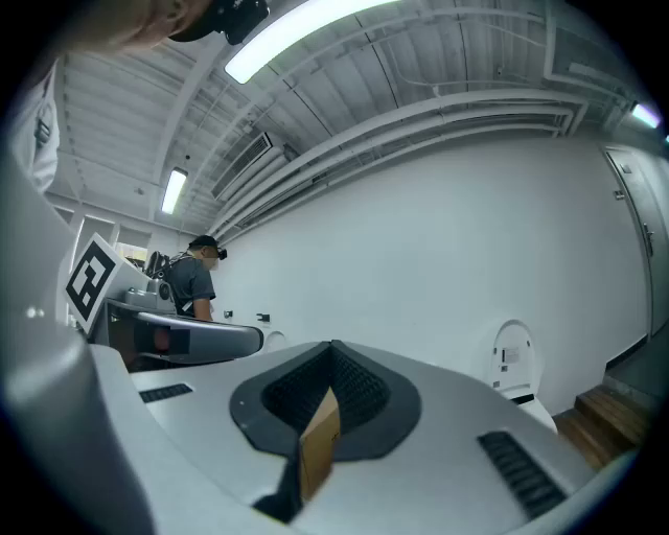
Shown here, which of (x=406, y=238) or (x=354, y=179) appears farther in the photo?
(x=354, y=179)

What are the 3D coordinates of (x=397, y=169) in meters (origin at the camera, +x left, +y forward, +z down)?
(-0.620, 1.357, -0.936)

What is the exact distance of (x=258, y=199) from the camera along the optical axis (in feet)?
6.36

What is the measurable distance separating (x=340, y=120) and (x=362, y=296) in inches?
68.38

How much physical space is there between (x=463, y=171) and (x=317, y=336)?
2035 mm

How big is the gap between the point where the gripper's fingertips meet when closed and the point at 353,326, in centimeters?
130.6

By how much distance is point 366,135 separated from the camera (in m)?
1.28

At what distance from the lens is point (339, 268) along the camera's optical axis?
4.936 feet

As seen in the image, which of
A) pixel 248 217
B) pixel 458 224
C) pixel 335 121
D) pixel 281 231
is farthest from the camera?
pixel 248 217

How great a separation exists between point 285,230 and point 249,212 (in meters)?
0.71

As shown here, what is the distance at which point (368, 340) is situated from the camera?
1.22 meters

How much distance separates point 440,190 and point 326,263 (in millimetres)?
1244

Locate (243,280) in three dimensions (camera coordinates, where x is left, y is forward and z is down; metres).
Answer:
(1.552, 2.462, 0.264)

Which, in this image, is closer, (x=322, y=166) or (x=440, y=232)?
(x=440, y=232)

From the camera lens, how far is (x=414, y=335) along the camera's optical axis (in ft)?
3.41

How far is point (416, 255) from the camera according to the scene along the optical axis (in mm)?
1149

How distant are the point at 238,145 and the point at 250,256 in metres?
1.66

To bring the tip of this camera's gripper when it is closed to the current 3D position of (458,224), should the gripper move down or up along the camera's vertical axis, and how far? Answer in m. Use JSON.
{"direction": "up", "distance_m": 0.365}

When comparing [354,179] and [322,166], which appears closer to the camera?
[322,166]

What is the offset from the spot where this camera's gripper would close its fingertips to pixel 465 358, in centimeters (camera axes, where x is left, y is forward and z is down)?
(-91.4, 70.4, 59.8)

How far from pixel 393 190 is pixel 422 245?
0.59 metres

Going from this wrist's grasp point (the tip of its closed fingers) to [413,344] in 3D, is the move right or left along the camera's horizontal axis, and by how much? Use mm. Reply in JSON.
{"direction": "right", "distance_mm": 590}

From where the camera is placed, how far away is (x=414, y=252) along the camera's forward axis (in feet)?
3.81

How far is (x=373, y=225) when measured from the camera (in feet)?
4.57

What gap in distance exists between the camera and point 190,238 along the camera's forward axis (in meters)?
2.96

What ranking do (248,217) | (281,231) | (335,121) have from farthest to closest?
(248,217) > (281,231) > (335,121)

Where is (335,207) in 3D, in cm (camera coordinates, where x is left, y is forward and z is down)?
(-0.5, 168.0, -63.5)
